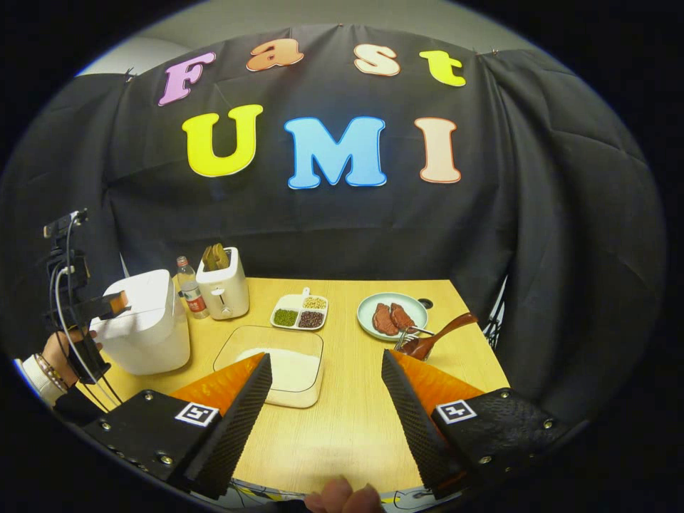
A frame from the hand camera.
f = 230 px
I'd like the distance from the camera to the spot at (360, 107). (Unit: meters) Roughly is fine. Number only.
0.67
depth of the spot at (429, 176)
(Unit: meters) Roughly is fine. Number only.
0.78
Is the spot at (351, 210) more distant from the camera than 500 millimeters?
yes
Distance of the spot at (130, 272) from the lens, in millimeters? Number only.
755
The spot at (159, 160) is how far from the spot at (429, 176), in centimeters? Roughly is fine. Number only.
109
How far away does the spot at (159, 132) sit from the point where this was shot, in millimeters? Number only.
589
